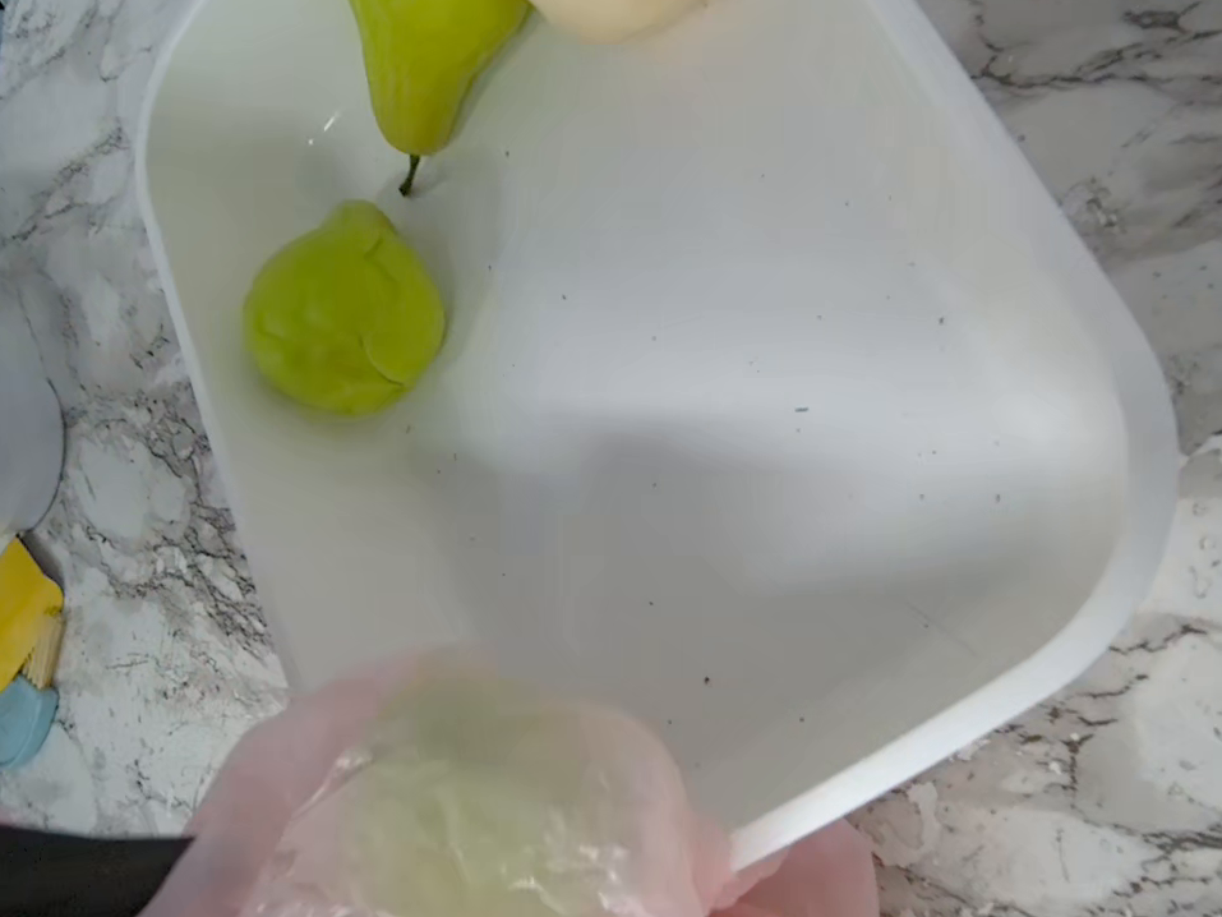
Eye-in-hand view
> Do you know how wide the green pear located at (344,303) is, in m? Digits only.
0.068
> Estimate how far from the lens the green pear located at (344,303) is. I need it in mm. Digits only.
302
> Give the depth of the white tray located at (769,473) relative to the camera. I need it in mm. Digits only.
274
